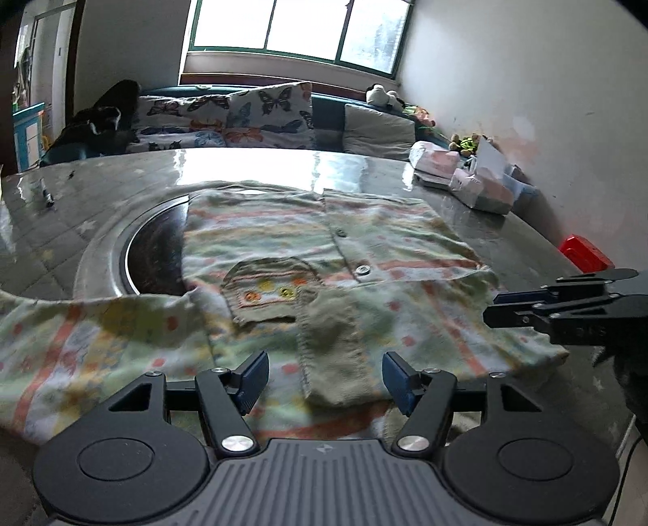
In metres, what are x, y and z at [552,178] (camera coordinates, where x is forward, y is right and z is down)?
(1.419, 1.430, -0.673)

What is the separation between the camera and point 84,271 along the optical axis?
0.201m

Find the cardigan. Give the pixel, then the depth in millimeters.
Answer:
[324, 243], 308 millimeters

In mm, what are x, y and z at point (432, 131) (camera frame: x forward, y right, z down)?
(2164, 887, -1281)

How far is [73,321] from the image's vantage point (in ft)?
0.512

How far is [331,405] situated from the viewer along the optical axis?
0.508 feet

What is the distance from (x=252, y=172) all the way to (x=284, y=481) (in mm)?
455

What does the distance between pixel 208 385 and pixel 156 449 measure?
0.039 m

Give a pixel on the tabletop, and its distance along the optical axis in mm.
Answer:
[101, 194], 306 mm

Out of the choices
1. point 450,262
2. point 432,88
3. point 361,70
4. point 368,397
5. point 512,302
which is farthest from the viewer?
point 361,70

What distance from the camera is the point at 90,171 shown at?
36.1 cm

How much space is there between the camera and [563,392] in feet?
0.646

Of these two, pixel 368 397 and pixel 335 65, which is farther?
pixel 335 65

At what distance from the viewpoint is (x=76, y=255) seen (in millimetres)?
212

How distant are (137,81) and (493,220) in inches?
82.78

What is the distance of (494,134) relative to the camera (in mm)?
1756

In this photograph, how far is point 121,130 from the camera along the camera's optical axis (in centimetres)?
123.9

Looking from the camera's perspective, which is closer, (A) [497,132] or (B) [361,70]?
(A) [497,132]

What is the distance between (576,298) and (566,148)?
1875 mm
